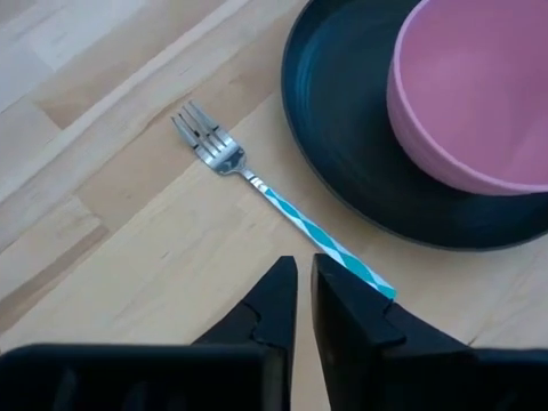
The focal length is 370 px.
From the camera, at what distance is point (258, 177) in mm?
287

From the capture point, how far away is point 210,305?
0.262 metres

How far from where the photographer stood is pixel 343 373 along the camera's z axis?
7.3 centimetres

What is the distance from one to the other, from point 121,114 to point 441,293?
28.4 centimetres

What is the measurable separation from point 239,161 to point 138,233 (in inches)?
3.68

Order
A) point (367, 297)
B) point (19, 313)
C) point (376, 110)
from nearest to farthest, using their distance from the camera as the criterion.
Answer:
point (367, 297)
point (19, 313)
point (376, 110)

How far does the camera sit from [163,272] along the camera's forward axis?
0.265 metres

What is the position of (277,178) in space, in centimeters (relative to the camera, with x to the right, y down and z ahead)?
(0.3, -2.1, 29.0)

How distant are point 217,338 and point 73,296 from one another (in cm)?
24.1

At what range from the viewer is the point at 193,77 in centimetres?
30.8

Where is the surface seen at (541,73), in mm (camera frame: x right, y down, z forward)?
(195, -96, 276)

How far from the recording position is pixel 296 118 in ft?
0.916

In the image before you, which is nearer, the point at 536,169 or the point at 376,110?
the point at 536,169

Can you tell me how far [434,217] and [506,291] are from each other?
78 millimetres

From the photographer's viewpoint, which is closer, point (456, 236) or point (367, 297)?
point (367, 297)

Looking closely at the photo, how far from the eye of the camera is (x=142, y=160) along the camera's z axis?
287 millimetres

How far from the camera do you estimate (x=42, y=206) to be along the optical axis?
271 mm

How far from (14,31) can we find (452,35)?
358 millimetres

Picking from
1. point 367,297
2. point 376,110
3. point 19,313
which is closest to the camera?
point 367,297

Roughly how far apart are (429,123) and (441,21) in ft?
0.237

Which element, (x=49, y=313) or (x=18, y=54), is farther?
(x=18, y=54)

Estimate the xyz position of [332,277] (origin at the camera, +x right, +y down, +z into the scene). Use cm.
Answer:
(1.4, 1.7, 8.8)

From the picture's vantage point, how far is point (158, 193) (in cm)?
28.1
